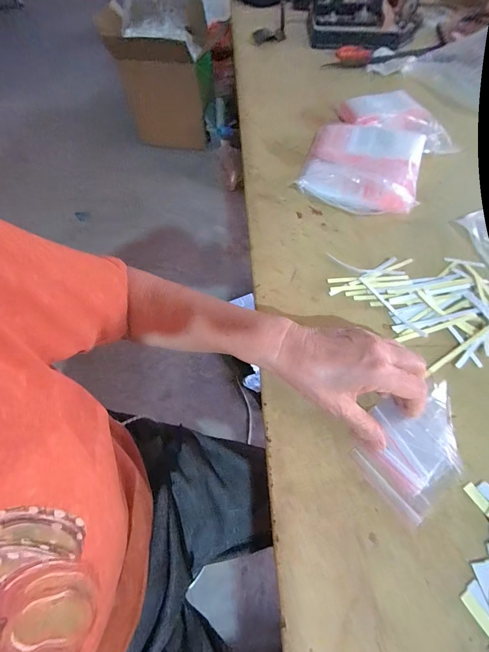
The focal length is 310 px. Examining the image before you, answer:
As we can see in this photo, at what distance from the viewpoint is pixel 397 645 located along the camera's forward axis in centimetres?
22.0

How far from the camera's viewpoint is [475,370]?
32.2cm

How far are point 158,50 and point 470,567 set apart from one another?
187.0 cm

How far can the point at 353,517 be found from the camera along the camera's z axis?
259 millimetres

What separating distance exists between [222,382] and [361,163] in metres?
0.791

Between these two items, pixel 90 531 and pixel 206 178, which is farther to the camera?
pixel 206 178

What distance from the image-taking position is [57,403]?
246mm

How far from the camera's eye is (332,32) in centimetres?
69.5

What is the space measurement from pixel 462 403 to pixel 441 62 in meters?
0.652

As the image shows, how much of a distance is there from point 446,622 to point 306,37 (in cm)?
99.5

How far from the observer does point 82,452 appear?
23.8 cm

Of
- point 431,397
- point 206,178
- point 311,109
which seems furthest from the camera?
point 206,178

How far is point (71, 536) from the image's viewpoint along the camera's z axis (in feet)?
0.711

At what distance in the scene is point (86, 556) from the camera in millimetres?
230

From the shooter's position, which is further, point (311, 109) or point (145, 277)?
point (311, 109)

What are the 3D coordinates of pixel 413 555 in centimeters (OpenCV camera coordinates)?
(13.2, 17.9, 24.3)

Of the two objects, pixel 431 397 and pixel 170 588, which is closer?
pixel 431 397

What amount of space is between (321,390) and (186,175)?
1.655 meters

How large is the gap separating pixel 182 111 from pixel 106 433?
189.1 cm

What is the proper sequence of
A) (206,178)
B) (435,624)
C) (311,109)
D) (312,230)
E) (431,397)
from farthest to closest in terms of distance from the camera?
(206,178) → (311,109) → (312,230) → (431,397) → (435,624)

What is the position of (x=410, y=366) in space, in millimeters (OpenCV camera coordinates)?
(143, 35, 268)

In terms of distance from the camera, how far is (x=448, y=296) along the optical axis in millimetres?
363

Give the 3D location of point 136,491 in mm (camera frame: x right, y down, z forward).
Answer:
(-108, 166, 311)
